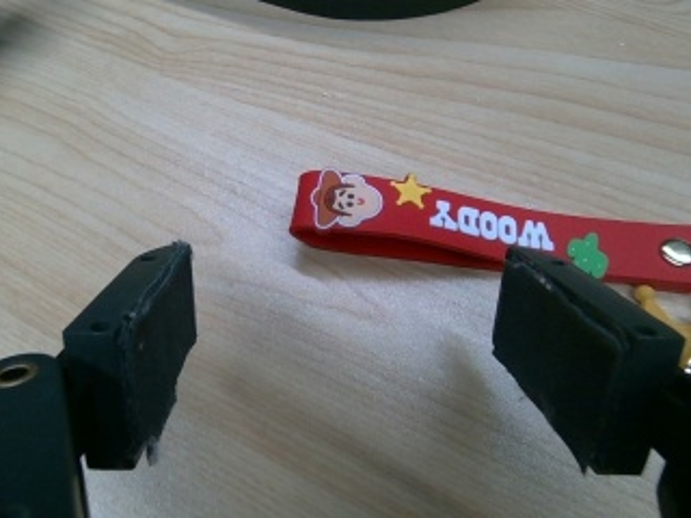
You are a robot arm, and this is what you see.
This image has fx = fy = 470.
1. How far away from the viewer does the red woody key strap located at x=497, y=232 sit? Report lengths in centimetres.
Close to 12.2cm.
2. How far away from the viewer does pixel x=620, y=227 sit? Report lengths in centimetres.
Close to 12.5cm.
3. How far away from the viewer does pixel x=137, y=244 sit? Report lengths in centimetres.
Close to 12.7cm.
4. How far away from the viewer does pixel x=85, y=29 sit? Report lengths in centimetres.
Close to 16.7cm.
